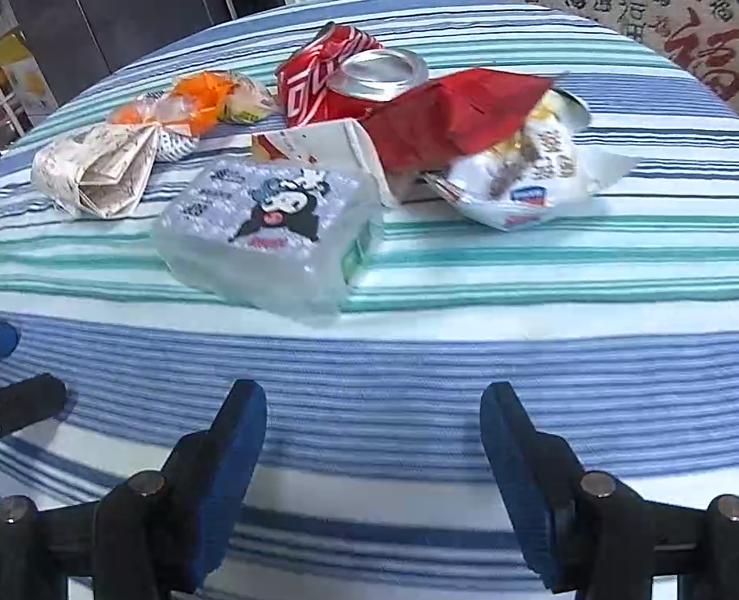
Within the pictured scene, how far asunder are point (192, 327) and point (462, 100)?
0.139 metres

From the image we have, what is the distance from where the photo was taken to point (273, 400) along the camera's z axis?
6.46 inches

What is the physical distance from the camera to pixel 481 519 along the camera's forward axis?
0.127 m

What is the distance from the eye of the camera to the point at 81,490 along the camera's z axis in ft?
0.494

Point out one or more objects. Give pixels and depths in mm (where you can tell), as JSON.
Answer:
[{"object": "clear plastic pack", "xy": [270, 229]}, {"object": "white snack bag", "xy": [525, 178], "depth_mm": 164}, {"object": "small white carton", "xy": [333, 151], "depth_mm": 189}, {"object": "red wrapper", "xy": [458, 120], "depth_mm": 156}]

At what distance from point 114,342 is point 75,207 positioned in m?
0.105

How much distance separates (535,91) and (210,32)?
457 mm

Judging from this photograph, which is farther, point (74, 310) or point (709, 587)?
point (74, 310)

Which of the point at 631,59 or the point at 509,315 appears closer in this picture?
the point at 509,315

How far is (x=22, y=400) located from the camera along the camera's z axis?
5.82 inches

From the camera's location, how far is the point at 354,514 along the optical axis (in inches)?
5.32

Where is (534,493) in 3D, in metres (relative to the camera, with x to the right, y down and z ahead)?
(0.031, 0.037, 0.082)

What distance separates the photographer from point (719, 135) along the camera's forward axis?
0.211 meters

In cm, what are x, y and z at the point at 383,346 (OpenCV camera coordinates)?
(0.5, 1.7, 17.1)

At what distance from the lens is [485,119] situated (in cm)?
15.6

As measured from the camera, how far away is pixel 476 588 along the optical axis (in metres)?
0.115

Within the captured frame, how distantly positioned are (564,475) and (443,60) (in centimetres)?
30.2

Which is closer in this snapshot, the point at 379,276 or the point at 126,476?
the point at 126,476
